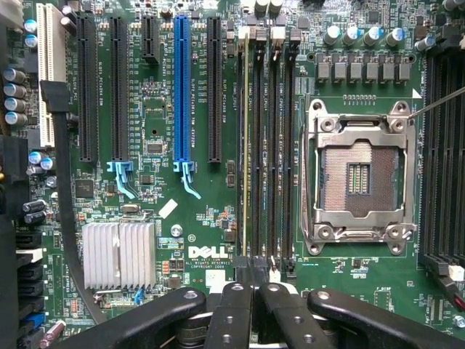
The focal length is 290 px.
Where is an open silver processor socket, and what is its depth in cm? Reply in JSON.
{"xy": [359, 179], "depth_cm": 19.1}
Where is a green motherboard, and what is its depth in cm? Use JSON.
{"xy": [196, 217], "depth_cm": 19.4}
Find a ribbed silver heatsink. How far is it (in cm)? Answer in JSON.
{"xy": [118, 255], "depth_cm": 18.7}
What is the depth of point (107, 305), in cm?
19.5
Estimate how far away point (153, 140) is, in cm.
19.1
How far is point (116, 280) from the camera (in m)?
0.188
